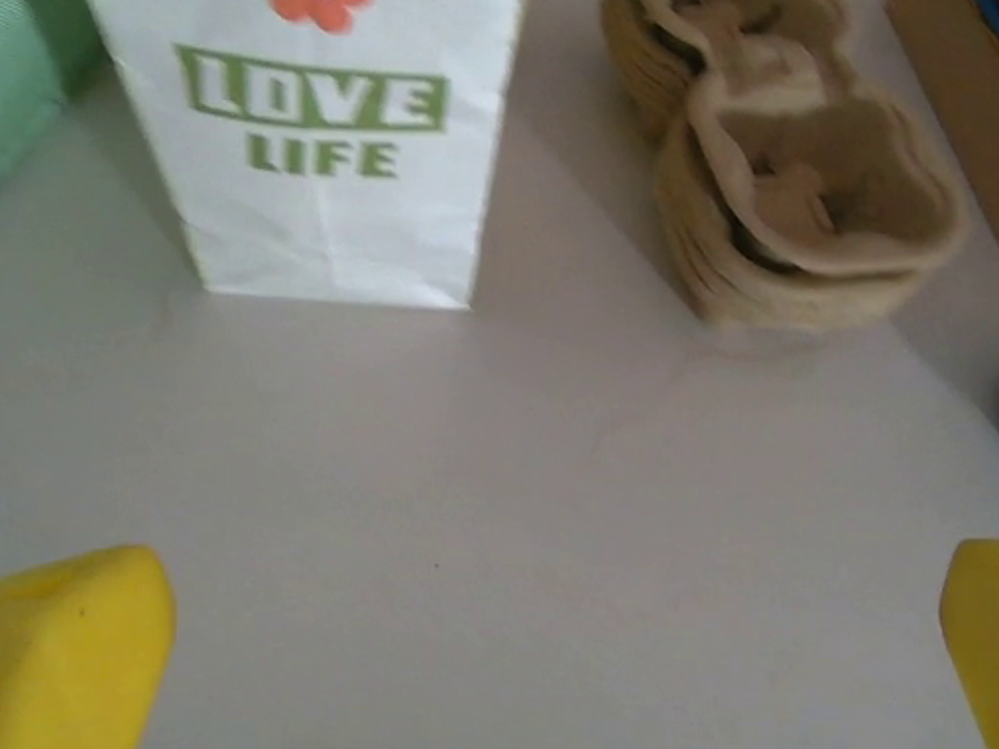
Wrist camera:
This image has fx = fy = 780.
sideways offset the paper bag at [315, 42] vs gripper
Approximately 62 millimetres to the left.
how far do the fingers have to go forward to get to the paper bag
Looks like 143 millimetres.
Which way in the onboard image, up or down, gets the tool pointing at the paper bag?
Up in the wrist-cam view.
